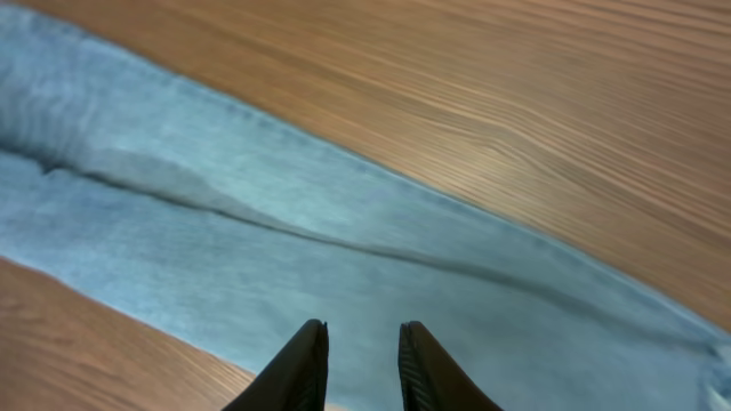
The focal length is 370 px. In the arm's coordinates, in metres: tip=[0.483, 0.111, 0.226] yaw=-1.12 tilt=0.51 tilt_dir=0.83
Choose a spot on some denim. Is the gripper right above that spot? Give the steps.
Denim: at (226, 227)
Going straight down, the gripper lands at: (417, 255)
Gap right in the image ≈ -0.186 m
Gap up in the image ≈ 0.021 m
Image right, in the arm's axes = (cos(yaw), sin(yaw)) = (cos(-1.12), sin(-1.12)) = (0.436, -0.900)
Image up, in the arm's axes = (-sin(yaw), cos(yaw)) = (0.900, 0.436)
Move = gap right * image right + gap up * image up = -0.186 * (0.436, -0.900) + 0.021 * (0.900, 0.436) = (-0.062, 0.177) m
Goal = tip + move = (0.483, 0.111) + (-0.062, 0.177) = (0.421, 0.288) m
Length of the move = sqrt((-0.062)^2 + 0.177^2) = 0.188 m
Lined up (within 0.02 m)? 0.188 >= 0.02, so no
